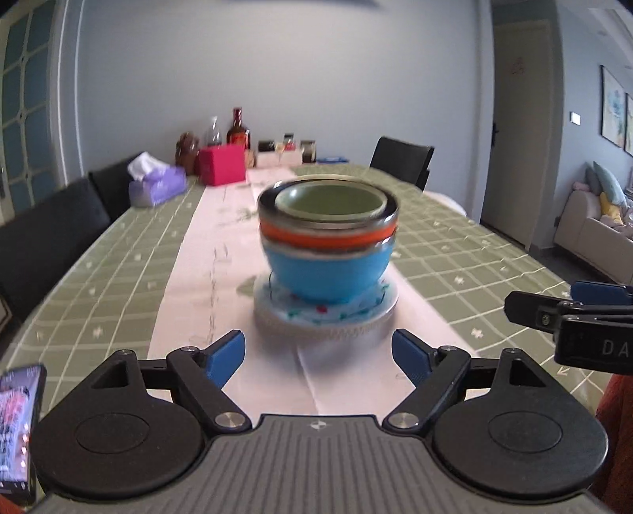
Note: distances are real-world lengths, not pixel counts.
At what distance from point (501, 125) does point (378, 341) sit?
302.5cm

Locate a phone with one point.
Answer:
(18,431)

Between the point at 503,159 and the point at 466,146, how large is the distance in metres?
1.422

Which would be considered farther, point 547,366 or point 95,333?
point 95,333

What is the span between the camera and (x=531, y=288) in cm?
33.3

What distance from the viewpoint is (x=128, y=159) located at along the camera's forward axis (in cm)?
83.6

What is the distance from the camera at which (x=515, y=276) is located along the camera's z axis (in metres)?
0.365

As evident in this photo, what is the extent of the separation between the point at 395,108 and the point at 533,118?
171.0 cm

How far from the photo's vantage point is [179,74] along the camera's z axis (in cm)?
93.8

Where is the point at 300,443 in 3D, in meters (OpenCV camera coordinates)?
(-0.004, 0.037, 0.053)

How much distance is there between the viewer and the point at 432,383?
0.076 m

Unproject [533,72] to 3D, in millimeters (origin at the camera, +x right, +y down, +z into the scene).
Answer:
(1893, -1681, 1637)

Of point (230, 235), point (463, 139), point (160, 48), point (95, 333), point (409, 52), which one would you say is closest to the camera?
point (95, 333)

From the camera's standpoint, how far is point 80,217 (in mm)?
487

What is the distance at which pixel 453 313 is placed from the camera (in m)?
0.296

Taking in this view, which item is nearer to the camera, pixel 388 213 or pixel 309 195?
pixel 388 213

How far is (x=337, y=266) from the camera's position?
22.5 cm

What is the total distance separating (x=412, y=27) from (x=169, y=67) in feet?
3.729
